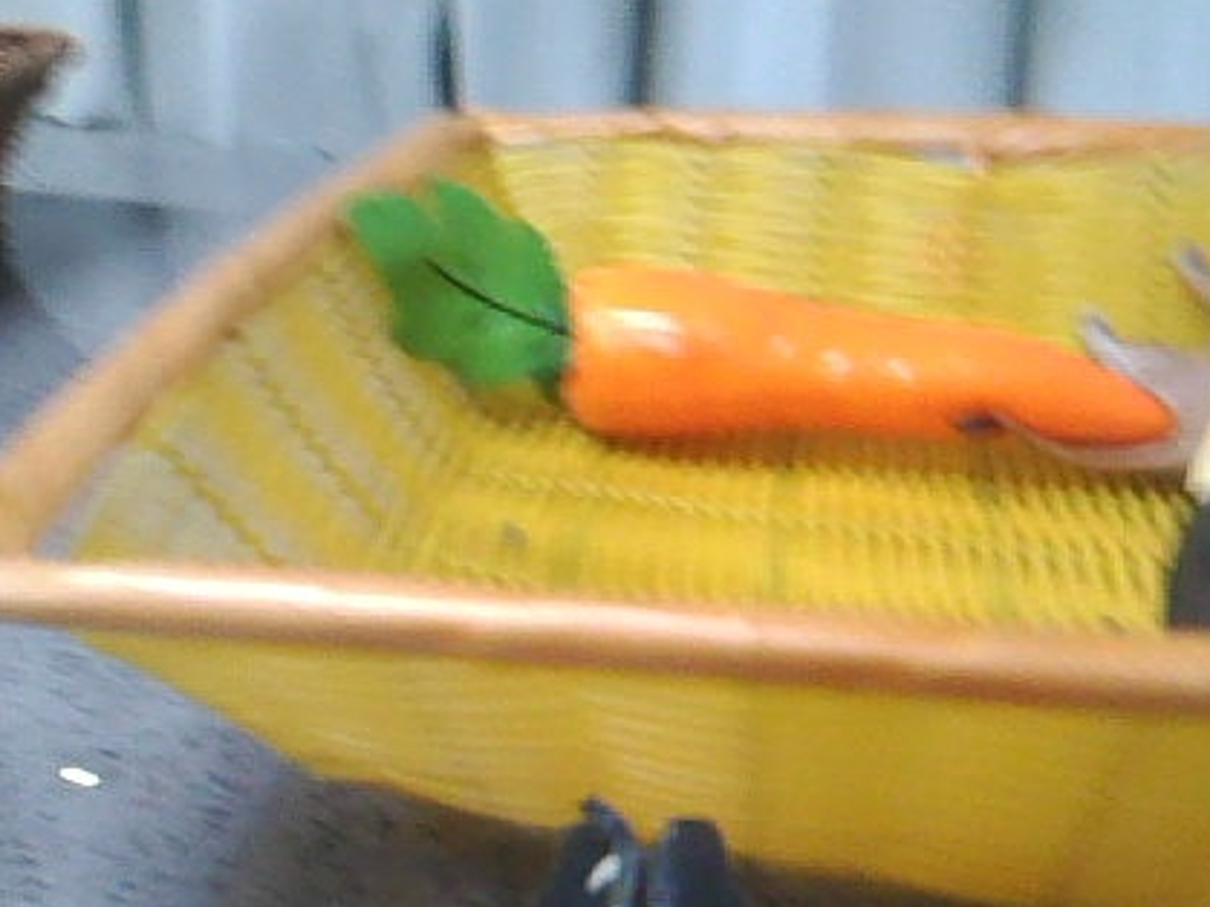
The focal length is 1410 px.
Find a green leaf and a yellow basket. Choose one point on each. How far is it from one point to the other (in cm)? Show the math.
Green leaf: at (466, 270), depth ≈ 34.1 cm
Yellow basket: at (890, 660), depth ≈ 15.5 cm
Difference in the image plane ≈ 10.4 cm
Depth difference = 34.1 - 15.5 = 18.6 cm
Straight-line distance = sqrt(difference in the image plane^2 + depth difference^2) = sqrt(10.4^2 + 18.6^2) = 21.3 cm
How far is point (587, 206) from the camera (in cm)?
41.4
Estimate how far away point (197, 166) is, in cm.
62.4
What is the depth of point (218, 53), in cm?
64.4
